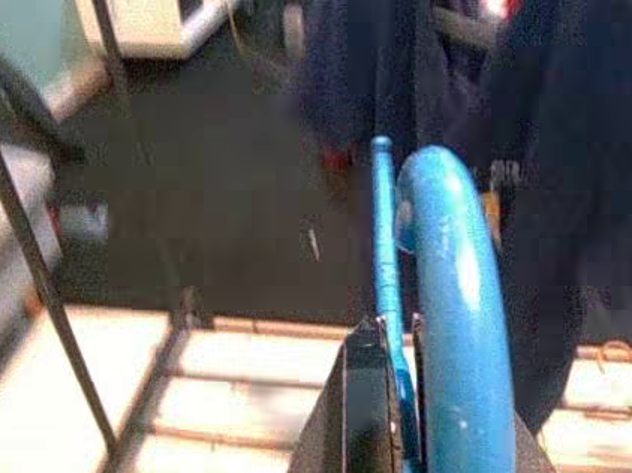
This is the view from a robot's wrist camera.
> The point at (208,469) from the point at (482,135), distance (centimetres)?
78.2
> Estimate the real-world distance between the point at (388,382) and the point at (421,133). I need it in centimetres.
45.4
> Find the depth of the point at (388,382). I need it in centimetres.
8.3
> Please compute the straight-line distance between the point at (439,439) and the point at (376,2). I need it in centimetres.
49.2
